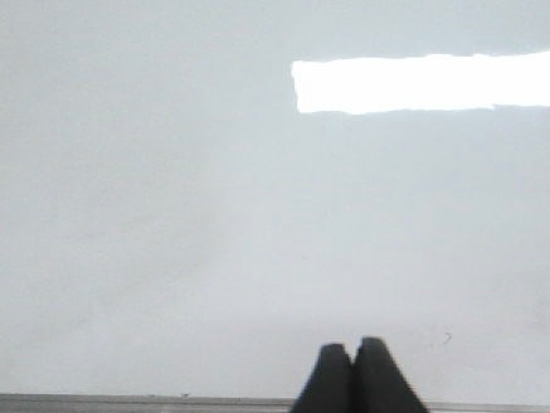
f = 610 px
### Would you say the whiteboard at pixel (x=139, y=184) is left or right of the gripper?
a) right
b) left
b

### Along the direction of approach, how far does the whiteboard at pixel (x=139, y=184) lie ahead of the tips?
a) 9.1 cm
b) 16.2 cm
b

